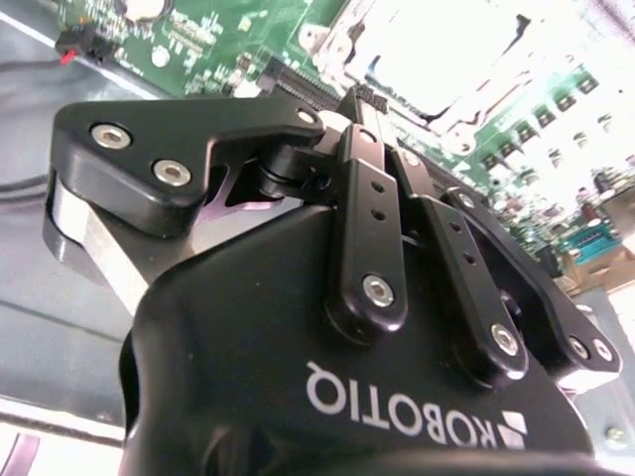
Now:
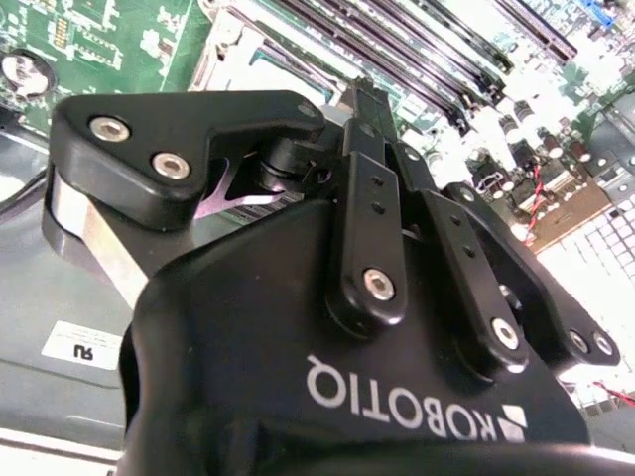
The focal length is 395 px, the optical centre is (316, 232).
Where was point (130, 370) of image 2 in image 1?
on the gripper
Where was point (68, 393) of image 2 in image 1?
hidden
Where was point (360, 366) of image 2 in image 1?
on the gripper
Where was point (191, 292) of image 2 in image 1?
on the gripper
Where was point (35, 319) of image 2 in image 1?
hidden
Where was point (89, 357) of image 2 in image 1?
hidden
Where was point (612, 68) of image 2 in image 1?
out of view
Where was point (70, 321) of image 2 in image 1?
hidden
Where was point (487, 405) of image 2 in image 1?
on the gripper
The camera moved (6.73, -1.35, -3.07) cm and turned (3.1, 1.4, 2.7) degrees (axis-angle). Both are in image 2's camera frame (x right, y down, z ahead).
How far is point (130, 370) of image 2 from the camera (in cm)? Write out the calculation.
In image 1: it moves with the camera, so can't triangulate
Estimated depth ≈ 6.7 cm
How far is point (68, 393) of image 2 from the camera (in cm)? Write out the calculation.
In image 1: hidden, so can't triangulate
Estimated depth ≈ 17.3 cm
